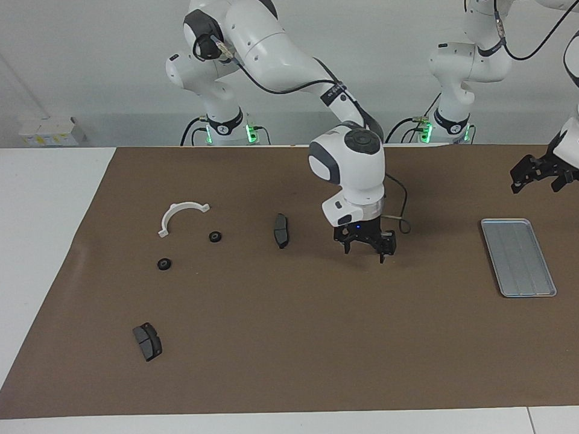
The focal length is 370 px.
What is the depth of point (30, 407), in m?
0.768
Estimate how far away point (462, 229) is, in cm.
105.4
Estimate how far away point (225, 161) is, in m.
1.203
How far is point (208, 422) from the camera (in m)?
0.765
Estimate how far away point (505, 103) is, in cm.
192.2
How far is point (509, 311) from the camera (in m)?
0.913
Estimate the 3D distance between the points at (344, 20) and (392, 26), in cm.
20.5
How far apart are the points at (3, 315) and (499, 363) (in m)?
1.169
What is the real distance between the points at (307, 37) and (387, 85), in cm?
43.9
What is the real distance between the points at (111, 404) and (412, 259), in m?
0.761
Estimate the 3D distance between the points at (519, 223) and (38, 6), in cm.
190.6
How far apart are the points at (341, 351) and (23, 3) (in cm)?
175.2
